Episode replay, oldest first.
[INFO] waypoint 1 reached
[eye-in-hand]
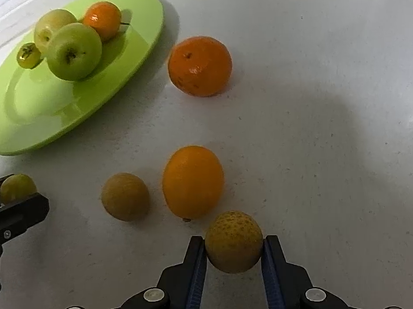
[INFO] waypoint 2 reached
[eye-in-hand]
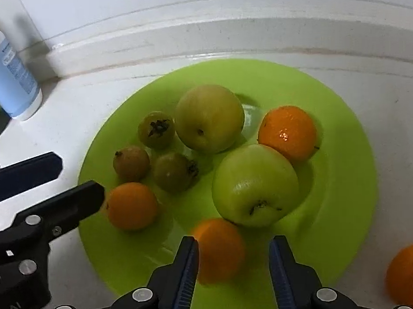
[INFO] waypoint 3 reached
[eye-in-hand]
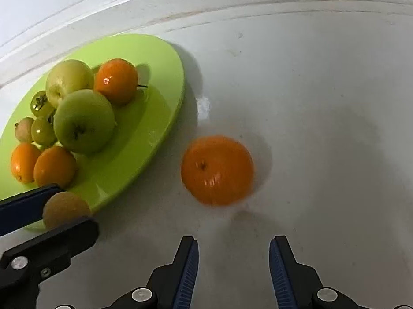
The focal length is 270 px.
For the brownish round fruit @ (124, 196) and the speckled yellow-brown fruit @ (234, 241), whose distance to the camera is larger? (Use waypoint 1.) The brownish round fruit
